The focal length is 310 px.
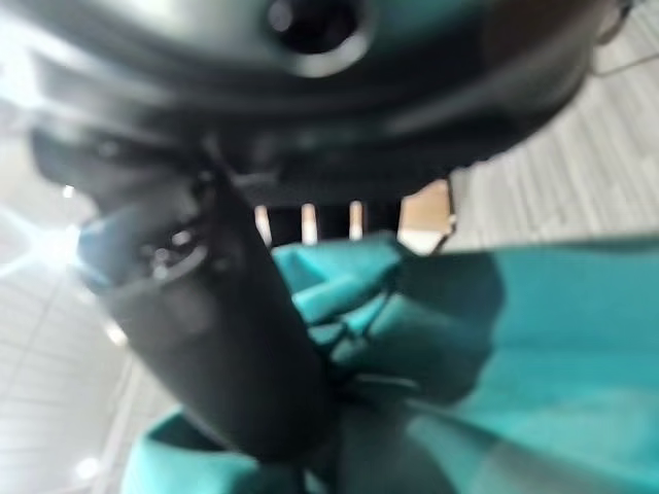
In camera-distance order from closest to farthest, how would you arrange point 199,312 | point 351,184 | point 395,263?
point 199,312
point 351,184
point 395,263

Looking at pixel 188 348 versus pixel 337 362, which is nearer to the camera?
pixel 188 348

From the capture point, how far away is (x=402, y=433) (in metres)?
0.078

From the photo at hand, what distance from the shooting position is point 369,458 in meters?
0.079

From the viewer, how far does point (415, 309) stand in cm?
9.1

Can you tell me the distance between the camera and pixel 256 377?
0.223 feet

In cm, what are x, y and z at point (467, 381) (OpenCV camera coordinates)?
(3.6, 3.2, 8.0)

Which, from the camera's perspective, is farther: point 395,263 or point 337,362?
point 395,263

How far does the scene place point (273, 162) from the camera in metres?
0.063

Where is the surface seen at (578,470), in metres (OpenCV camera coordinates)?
(0.062, 0.053, 0.076)

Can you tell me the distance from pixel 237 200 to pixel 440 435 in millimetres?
74

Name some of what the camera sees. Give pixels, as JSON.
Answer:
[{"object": "teal cloth", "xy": [453, 339]}]

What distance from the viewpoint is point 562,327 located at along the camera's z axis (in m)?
0.089

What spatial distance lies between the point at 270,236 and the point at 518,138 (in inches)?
3.56

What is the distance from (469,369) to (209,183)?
0.078 meters

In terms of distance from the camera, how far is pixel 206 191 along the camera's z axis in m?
0.061

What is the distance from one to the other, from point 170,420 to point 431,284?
88 mm

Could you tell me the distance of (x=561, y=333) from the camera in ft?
0.293
